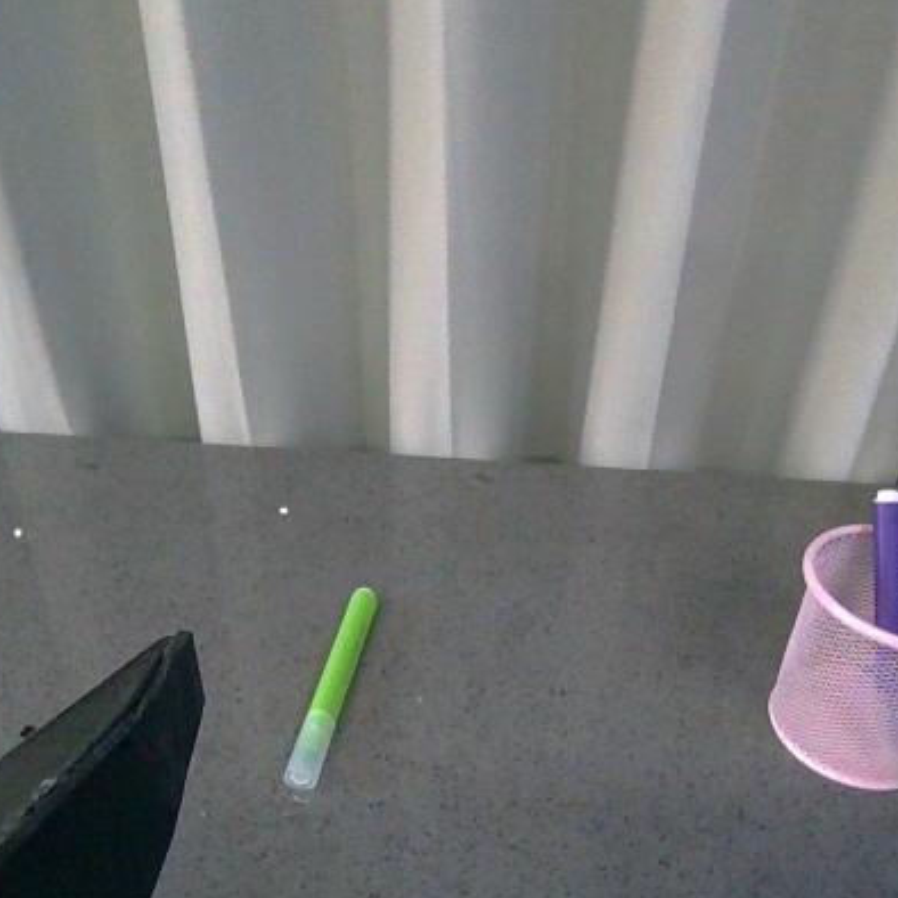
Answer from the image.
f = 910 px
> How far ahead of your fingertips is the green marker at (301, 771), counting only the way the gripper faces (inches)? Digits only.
8.7
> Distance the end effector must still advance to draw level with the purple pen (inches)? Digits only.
11.4
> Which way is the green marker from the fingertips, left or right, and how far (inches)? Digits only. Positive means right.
-3.5
